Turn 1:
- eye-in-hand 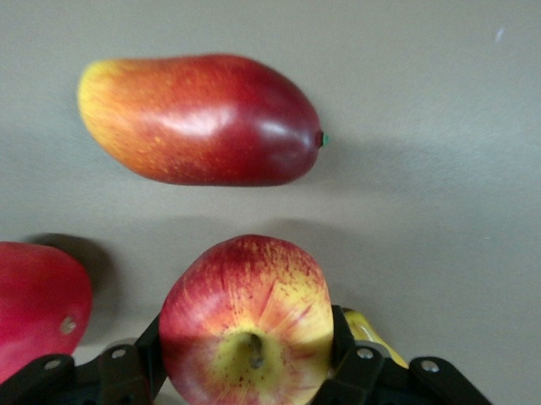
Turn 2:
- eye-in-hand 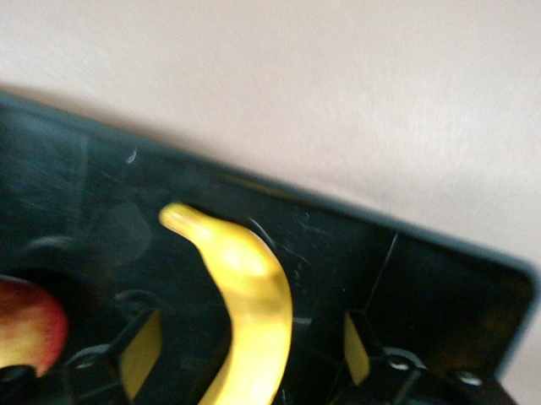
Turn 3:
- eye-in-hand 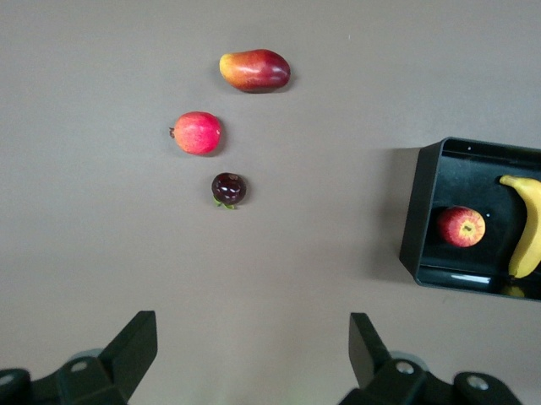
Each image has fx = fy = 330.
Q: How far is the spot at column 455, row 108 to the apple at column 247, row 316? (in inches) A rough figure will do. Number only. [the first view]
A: 7
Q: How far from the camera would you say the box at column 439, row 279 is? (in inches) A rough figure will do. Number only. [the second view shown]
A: 9
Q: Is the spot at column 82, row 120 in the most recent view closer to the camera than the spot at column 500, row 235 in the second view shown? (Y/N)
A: N
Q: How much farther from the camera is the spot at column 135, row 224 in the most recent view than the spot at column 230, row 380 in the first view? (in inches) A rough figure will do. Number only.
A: 20
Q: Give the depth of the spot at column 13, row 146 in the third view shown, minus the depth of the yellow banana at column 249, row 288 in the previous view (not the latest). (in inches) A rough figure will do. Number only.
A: 17
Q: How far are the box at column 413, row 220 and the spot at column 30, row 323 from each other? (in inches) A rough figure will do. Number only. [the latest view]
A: 31
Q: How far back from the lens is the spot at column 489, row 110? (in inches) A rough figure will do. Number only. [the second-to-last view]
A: 8
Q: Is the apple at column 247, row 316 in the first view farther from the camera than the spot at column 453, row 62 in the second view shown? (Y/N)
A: N
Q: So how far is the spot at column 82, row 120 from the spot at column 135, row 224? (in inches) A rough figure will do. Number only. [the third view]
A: 9
